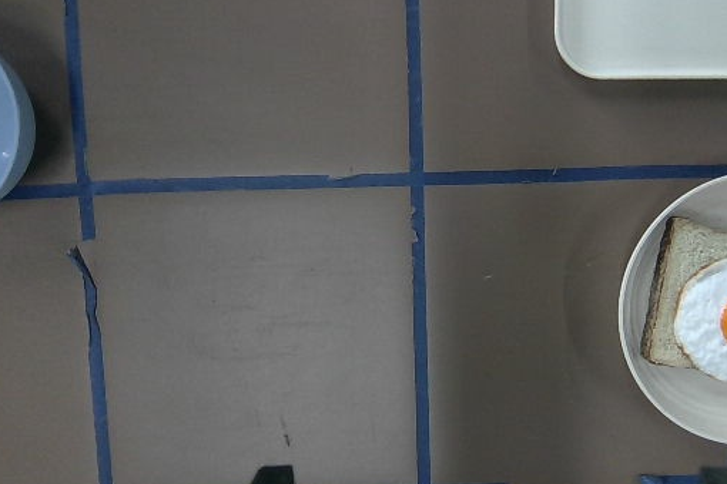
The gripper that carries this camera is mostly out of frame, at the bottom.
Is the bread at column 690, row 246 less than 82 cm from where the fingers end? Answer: yes
